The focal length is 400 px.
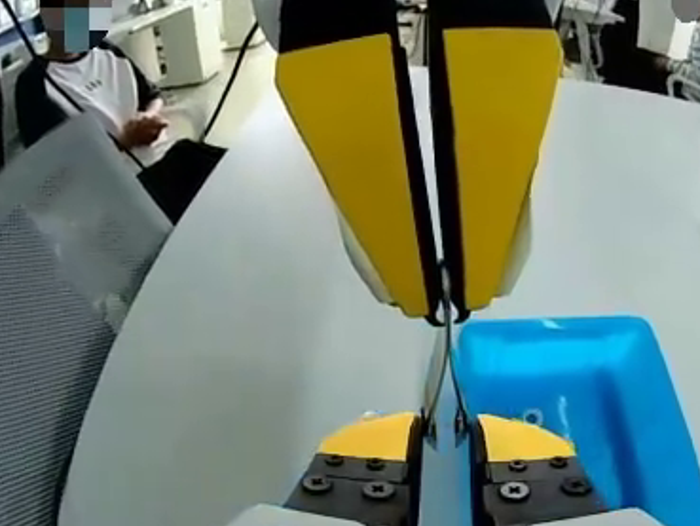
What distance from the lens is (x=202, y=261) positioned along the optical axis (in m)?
0.352

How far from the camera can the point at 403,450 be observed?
0.091 metres

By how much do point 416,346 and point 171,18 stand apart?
3.506m

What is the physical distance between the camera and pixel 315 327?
0.952ft

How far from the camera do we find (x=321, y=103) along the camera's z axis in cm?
6.2

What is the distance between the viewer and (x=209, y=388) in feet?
0.855

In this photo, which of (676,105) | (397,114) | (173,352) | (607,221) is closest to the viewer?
(397,114)

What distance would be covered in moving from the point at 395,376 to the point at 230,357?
0.390ft

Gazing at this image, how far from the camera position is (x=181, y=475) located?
215mm

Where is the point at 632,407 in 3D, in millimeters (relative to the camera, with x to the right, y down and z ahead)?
(167, 95, 191)

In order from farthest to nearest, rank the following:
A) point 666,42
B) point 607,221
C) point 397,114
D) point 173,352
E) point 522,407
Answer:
point 666,42 > point 607,221 > point 173,352 > point 522,407 > point 397,114

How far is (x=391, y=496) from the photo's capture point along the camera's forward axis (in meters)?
0.070

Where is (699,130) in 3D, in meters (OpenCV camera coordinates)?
(0.612, -0.238, 0.485)

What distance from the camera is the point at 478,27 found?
0.057 meters

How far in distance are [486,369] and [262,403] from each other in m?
0.146

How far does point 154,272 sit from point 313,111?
0.340m

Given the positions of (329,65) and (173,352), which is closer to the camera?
(329,65)

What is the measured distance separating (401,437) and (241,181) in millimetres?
395

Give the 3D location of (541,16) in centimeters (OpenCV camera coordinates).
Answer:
(3.2, -4.4, 5.5)

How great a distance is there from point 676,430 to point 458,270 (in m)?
0.195

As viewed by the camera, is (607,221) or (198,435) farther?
(607,221)

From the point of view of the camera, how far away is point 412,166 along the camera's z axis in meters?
0.062

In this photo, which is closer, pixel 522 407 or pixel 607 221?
pixel 522 407
